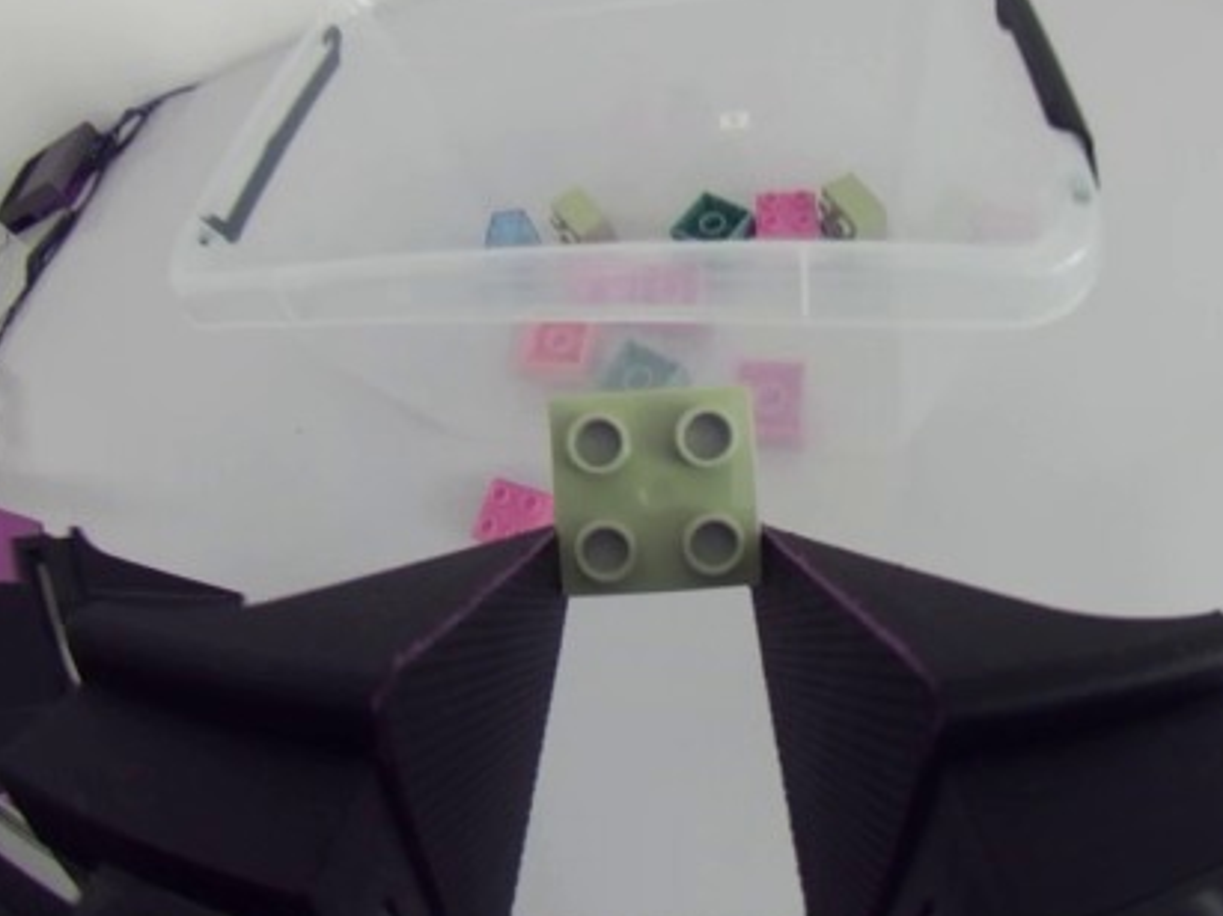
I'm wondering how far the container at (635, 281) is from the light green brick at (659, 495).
Around 60mm, point to point.
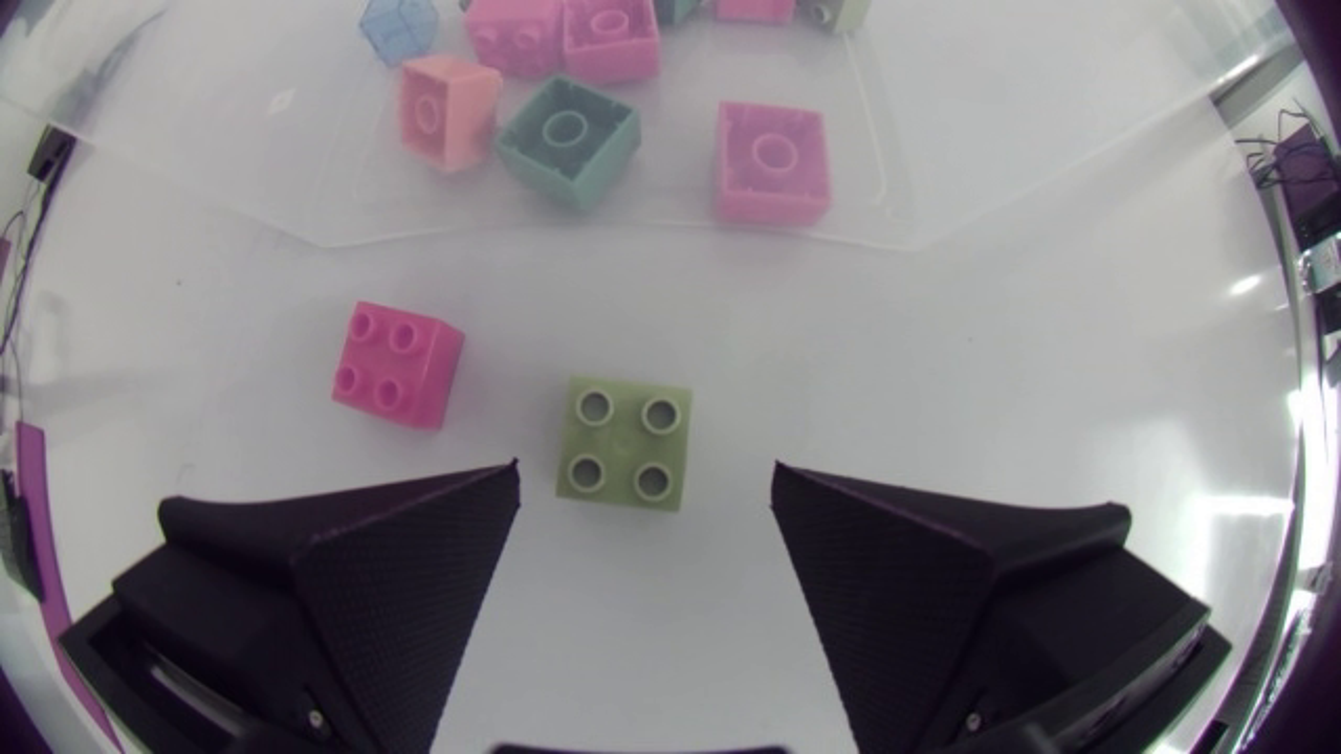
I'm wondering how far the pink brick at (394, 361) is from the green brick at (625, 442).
Around 68mm, point to point.
